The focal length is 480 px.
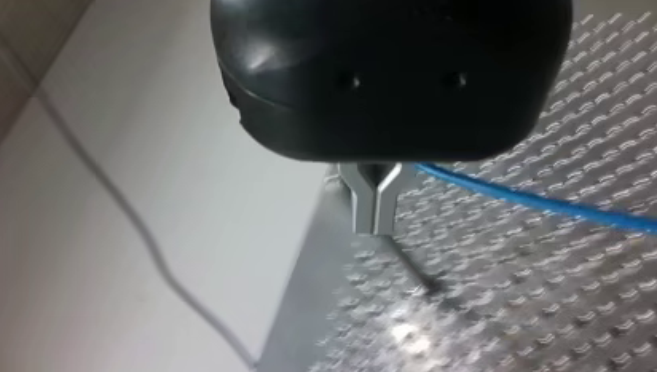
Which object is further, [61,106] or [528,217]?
[61,106]

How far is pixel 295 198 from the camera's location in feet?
1.42

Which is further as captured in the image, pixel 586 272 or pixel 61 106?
pixel 61 106

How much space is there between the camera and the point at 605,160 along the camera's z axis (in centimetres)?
33.5

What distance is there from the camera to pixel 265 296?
395 millimetres

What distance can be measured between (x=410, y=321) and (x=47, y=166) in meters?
0.52

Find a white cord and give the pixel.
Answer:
(150, 243)

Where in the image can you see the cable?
(554,208)

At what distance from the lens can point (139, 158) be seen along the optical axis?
0.55m

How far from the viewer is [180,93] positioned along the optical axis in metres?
0.58

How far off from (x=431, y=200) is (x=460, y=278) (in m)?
0.07

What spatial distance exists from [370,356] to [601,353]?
144 millimetres

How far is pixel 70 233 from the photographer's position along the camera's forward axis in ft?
1.76

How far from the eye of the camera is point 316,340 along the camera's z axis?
35.7 centimetres

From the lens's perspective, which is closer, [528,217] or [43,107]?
[528,217]

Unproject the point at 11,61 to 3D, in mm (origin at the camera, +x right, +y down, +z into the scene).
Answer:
(-467, -183, 730)

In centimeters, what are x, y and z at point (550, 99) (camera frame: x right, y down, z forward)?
(17.2, -6.7, 37.6)

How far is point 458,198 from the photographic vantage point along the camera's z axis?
36.6cm

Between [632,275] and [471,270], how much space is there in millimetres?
96
